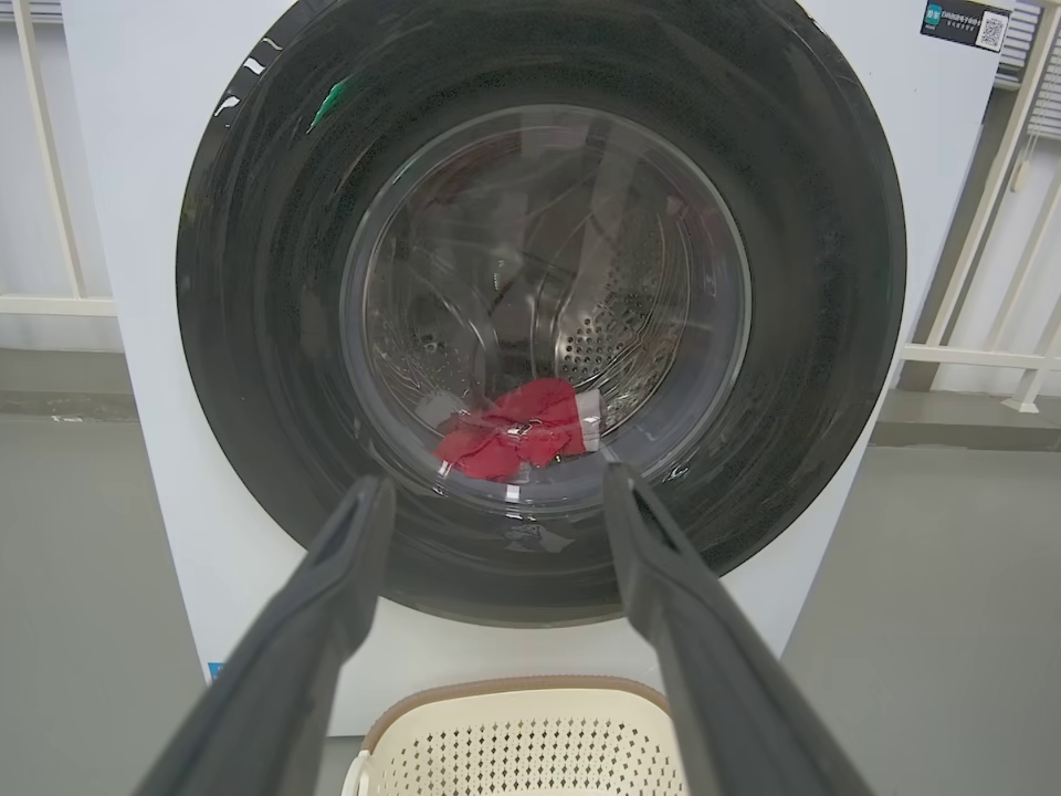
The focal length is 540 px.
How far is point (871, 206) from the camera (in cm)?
30.9
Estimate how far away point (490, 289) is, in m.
0.410
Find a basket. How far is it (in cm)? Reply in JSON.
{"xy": [521, 736], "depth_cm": 48.0}
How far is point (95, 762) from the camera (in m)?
0.475
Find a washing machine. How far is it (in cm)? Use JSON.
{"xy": [501, 224], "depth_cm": 37.7}
